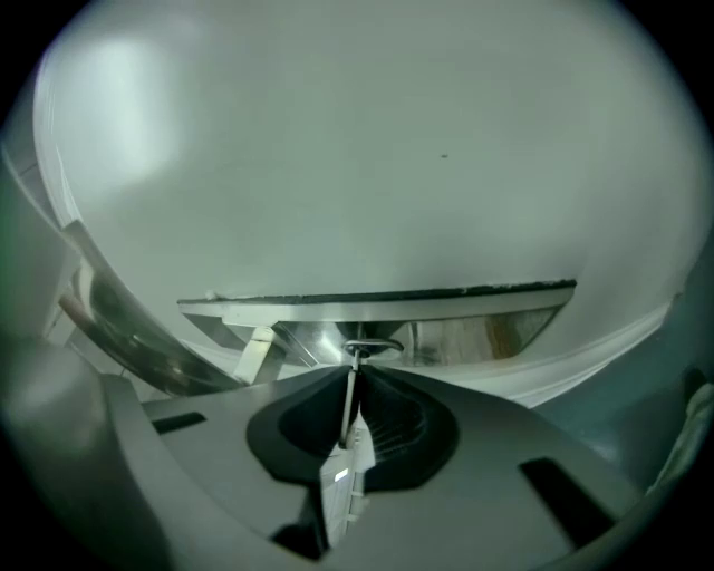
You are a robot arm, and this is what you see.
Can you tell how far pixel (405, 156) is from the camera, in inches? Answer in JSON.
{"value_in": 1.6}
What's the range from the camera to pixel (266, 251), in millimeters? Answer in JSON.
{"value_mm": 72}
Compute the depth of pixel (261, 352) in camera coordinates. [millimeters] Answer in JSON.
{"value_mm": 92}
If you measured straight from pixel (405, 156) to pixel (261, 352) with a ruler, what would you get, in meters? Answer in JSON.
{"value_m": 0.121}
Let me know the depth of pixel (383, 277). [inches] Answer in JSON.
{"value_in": 2.9}
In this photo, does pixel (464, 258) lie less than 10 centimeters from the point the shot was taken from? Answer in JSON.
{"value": true}
